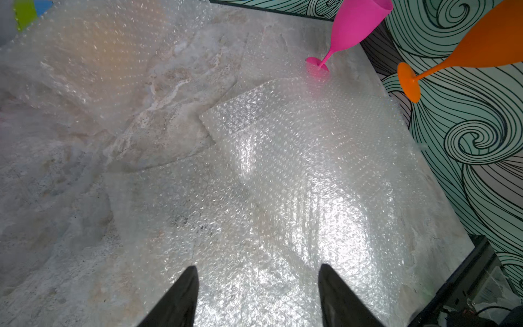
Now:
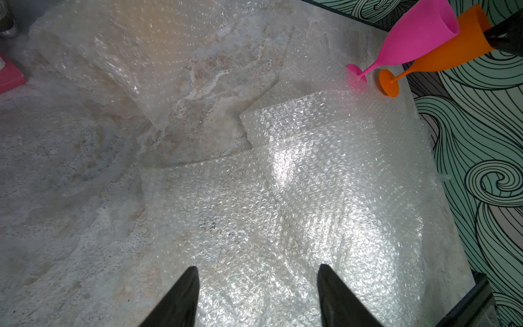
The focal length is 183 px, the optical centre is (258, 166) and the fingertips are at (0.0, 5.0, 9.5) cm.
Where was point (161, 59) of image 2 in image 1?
[111, 74]
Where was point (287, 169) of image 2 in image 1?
[249, 157]
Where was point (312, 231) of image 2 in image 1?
[281, 211]
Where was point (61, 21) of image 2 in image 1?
[10, 53]
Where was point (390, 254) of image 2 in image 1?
[359, 220]
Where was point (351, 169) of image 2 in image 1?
[307, 145]
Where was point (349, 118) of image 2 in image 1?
[299, 100]
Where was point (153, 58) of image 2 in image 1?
[102, 74]
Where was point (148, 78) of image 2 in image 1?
[98, 91]
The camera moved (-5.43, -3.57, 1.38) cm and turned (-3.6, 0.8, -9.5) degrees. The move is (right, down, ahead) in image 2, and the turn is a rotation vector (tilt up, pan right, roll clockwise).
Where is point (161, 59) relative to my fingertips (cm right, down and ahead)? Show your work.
In image 1: (111, 74)
Lens distortion: small
Corrected for the turn = (111, 74) rotated by (3.6, -0.8, 9.5) degrees = (120, 33)
Shift in x = 120 - 161 = -41 px
Pixels from centre = 120 - 258 = -138 px
Depth = (focal length * move right - pixels from centre * move ahead) / shift = (183 * (-5.43) - (-138) * 1.38) / (-41) = (-993.69 - (-190.44)) / (-41) = -803.25 / (-41) = 19.6 cm
Right of the camera: about -10.3 cm
Down from the camera: about -10.7 cm
Offset = (right, down, depth) - fingertips = (-10.3, -10.7, 19.6) - (0.0, 5.0, 9.5) = (-10.3, -15.7, 10.1) cm
Between the fingers? no
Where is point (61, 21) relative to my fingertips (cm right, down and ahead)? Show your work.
In image 1: (10, 53)
Lens distortion: small
Corrected for the turn = (10, 53) rotated by (3.6, -0.8, 9.5) degrees = (14, -9)
Shift in x = 14 - 61 = -47 px
Pixels from centre = 14 - 258 = -244 px
Depth = (focal length * move right - pixels from centre * move ahead) / shift = (183 * (-5.43) - (-244) * 1.38) / (-47) = (-993.69 - (-336.72)) / (-47) = -656.97 / (-47) = 14.0 cm
Right of the camera: about -15.1 cm
Down from the camera: about -10.4 cm
Offset = (right, down, depth) - fingertips = (-15.1, -10.4, 14.0) - (0.0, 5.0, 9.5) = (-15.1, -15.4, 4.5) cm
Between the fingers? no
